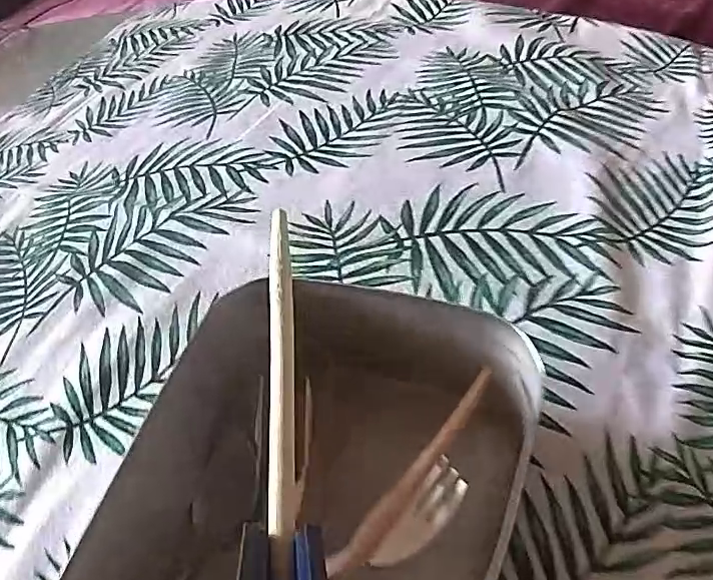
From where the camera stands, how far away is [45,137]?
0.473 m

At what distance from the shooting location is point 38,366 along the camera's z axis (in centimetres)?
29.1

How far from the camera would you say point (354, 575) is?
0.650 ft

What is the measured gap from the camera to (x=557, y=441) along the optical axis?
22.8 cm

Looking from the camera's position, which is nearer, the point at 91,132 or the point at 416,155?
the point at 416,155

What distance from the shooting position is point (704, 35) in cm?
70.4

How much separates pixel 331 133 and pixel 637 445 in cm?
26.6

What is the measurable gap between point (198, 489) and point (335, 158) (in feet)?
0.734

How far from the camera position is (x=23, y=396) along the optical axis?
279mm

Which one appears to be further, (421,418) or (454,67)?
(454,67)

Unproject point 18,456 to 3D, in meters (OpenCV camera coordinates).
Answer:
(-0.159, 0.075, 0.253)

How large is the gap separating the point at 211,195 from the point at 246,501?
20.3cm

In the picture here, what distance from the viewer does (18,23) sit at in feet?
3.863

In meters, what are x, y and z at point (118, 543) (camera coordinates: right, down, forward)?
(-0.077, 0.081, 0.178)

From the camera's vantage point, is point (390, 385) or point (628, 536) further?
point (390, 385)

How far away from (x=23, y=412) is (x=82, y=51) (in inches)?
19.67

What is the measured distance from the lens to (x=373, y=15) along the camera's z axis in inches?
20.80

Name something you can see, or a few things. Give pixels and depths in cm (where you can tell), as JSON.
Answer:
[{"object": "long pale wooden chopstick", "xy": [282, 521], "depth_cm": 11.3}, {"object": "pale gold-toned fork", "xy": [421, 511], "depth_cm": 19.9}, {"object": "white rectangular plastic tray", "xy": [521, 421]}, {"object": "fern-print tablecloth", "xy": [185, 200], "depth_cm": 36.5}]
